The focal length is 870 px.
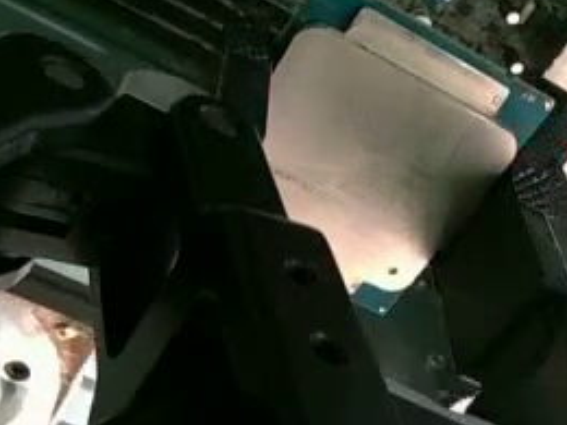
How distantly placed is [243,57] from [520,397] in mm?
64

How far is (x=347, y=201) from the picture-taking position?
148 mm

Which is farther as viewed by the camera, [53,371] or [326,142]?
[53,371]

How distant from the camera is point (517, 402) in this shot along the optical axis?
113mm

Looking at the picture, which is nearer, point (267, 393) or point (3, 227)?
point (267, 393)

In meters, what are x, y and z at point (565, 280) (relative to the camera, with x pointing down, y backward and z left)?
(0.010, -0.128, -0.042)

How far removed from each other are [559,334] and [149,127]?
6.1cm

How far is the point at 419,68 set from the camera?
13.5cm

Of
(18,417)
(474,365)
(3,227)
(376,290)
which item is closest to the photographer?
(3,227)

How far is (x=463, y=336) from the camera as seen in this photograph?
139 mm

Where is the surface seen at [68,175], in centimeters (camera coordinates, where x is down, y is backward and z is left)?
(-0.4, -10.2, 2.5)

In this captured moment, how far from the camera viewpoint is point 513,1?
1.110 ft

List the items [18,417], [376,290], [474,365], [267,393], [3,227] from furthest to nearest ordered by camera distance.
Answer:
[18,417] > [376,290] > [474,365] > [3,227] > [267,393]

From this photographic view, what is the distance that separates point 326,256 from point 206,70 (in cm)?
27.6

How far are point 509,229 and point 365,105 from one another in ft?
0.100

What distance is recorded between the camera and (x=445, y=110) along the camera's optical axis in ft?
0.452

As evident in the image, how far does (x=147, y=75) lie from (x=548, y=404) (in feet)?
0.229

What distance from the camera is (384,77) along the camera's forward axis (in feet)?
0.443

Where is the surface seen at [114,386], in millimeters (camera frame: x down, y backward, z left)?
(20, -101, 19)

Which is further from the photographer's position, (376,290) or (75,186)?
(376,290)

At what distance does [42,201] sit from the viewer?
0.103 meters

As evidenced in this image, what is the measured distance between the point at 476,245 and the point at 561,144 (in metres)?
0.217

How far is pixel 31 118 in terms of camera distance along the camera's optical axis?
0.096m
